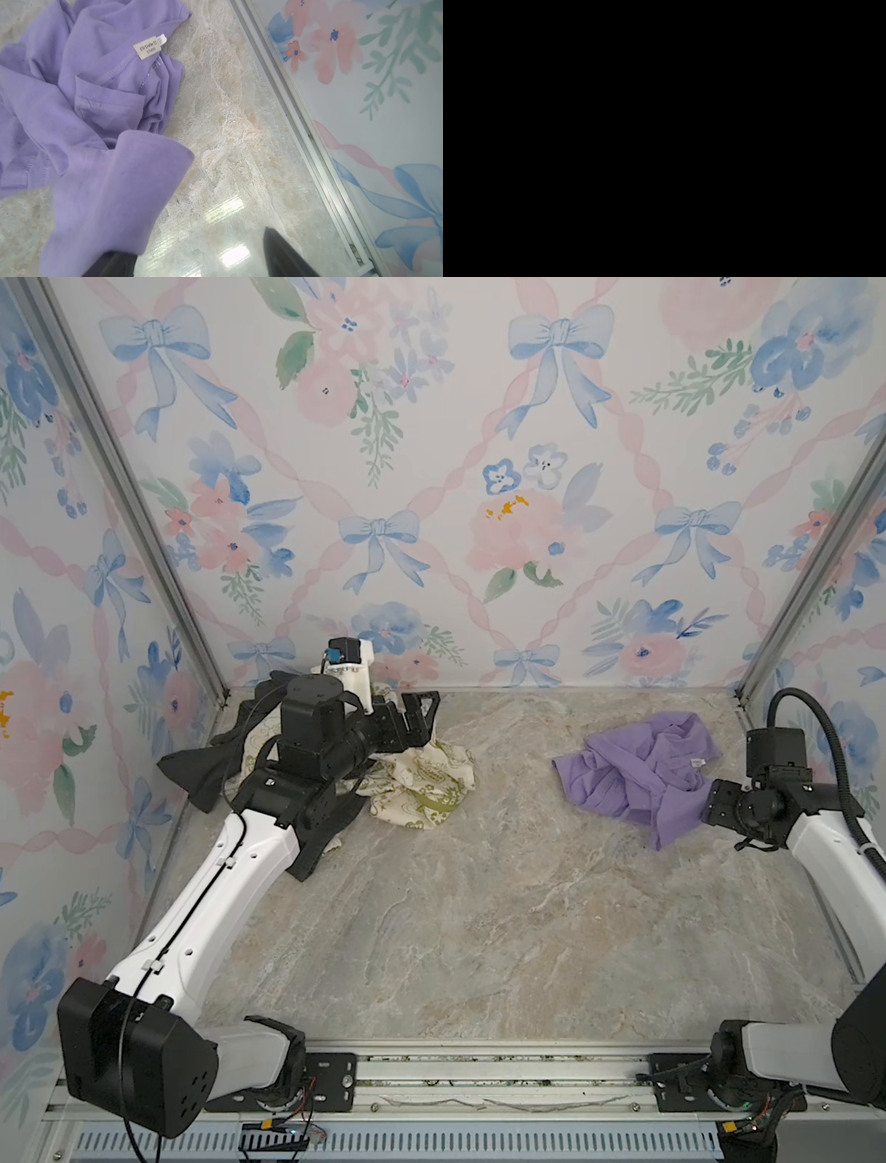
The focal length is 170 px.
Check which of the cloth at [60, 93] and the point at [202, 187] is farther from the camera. the point at [202, 187]
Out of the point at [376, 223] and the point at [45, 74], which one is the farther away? the point at [376, 223]
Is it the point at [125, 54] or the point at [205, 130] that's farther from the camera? the point at [205, 130]
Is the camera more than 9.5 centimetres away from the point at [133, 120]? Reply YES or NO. YES
